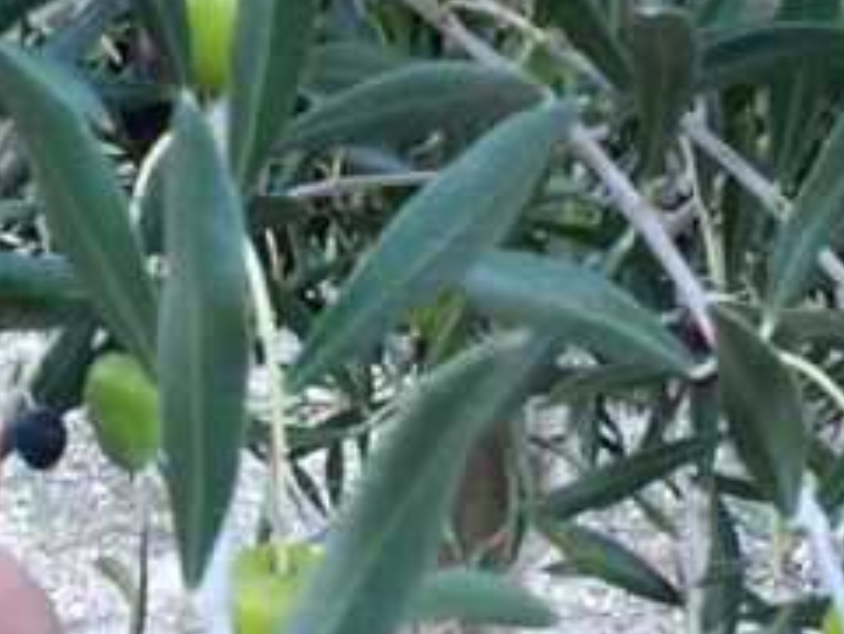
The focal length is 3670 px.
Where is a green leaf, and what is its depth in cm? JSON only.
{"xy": [201, 338], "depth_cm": 41.2}
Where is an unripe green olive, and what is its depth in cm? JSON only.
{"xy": [215, 1], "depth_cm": 49.0}
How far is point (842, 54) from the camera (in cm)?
59.2
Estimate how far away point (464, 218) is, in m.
0.441
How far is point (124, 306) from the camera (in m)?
0.454
